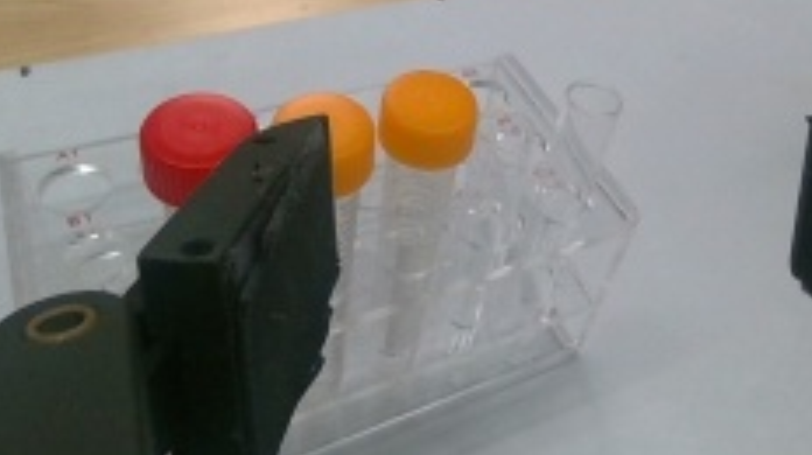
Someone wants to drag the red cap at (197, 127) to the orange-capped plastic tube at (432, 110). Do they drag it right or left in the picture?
right

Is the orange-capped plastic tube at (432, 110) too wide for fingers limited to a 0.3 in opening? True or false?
true

